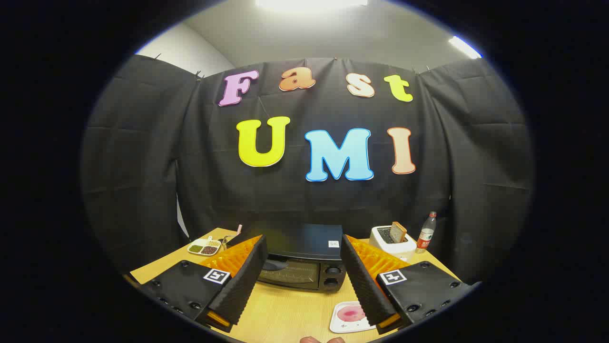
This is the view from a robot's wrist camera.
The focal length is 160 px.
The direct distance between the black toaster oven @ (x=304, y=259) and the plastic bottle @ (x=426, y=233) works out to 20.0 inches.
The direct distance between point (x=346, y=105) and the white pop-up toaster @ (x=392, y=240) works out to 32.5 inches.
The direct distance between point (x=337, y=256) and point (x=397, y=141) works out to 31.7 inches.
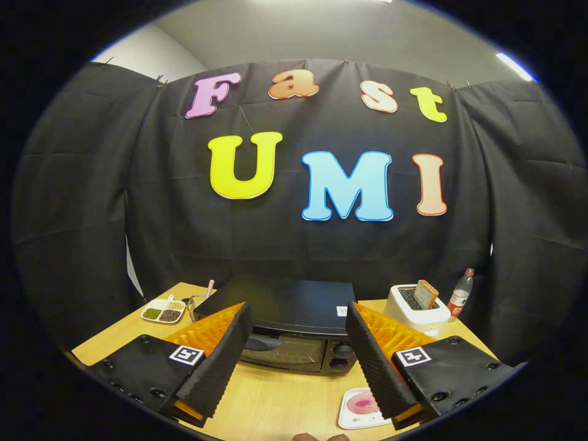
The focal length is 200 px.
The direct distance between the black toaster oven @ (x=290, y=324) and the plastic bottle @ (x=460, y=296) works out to 20.8 inches.
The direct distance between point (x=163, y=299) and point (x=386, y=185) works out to 39.1 inches.
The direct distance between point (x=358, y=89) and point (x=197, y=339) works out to 43.2 inches.
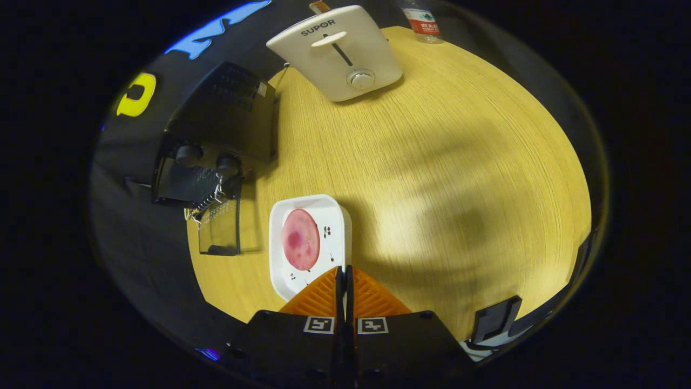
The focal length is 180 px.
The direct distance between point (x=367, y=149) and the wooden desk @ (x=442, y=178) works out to 3.7 inches.
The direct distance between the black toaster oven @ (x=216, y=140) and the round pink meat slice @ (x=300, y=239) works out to 7.2 inches.
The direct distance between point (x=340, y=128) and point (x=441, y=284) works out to 9.7 inches.
